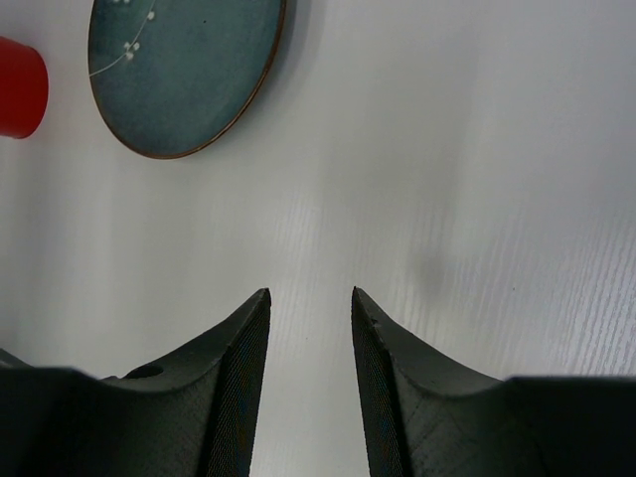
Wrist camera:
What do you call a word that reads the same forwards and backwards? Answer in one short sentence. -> It is called a palindrome.
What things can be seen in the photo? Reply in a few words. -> A plate, a red object, gripper fingers
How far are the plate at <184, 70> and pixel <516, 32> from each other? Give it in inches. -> 9.7 in
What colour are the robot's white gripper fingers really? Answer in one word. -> Black
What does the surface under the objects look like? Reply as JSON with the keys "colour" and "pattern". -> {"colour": "pale grey", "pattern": "faint wood-like grain"}
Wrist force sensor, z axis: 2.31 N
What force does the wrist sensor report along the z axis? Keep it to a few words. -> 2.31 N
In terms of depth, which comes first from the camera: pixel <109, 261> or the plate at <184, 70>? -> the plate at <184, 70>
